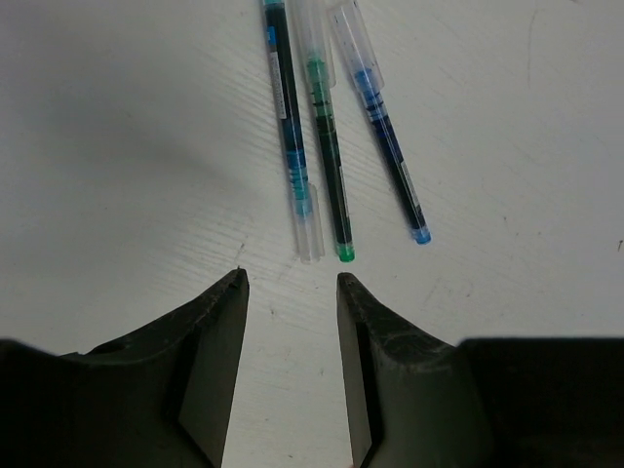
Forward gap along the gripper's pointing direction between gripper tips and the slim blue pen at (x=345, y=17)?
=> 0.117 metres
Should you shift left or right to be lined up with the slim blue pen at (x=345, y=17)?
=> right
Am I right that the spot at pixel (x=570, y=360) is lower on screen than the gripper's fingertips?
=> yes
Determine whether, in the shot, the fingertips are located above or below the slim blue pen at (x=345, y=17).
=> below
